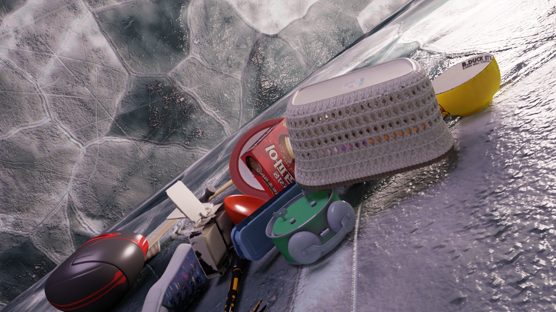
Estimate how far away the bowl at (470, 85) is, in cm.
66.0
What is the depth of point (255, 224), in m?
0.67
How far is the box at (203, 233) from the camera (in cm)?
76.1
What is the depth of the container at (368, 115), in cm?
61.1
